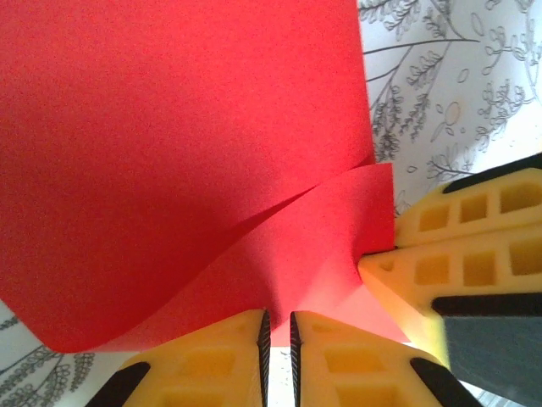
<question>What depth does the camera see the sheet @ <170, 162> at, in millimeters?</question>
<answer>73 mm</answer>
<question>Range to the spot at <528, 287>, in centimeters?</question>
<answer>7.1 cm</answer>
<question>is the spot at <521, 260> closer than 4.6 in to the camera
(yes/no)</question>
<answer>Yes</answer>
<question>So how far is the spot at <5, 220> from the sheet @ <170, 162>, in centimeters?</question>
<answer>3.2 cm</answer>
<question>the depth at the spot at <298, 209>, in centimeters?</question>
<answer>9.5 cm</answer>
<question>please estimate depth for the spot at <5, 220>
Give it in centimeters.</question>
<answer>6.0 cm</answer>
